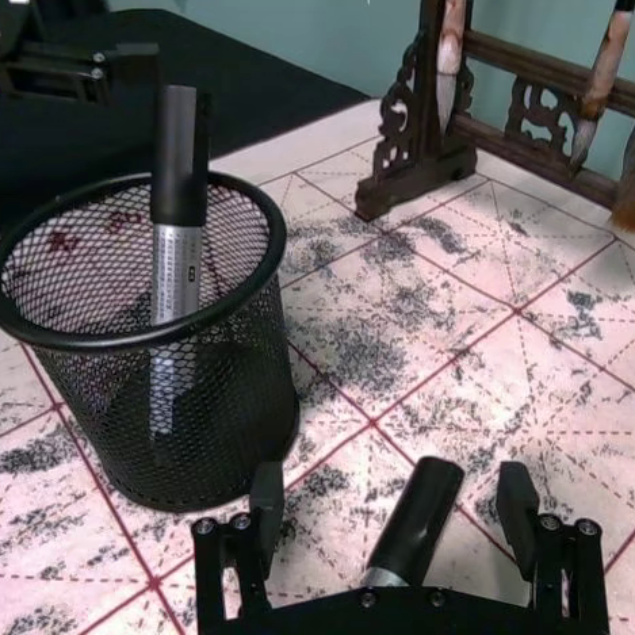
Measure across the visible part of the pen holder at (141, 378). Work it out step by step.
Actual size ≈ 12.2 cm
Edges: (126, 178), (152, 507)
Apparent size = sqrt((152 - 126)^2 + (507 - 178)^2) = 330 px
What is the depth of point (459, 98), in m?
0.30
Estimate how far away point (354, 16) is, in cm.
46.7
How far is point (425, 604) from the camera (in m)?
0.10
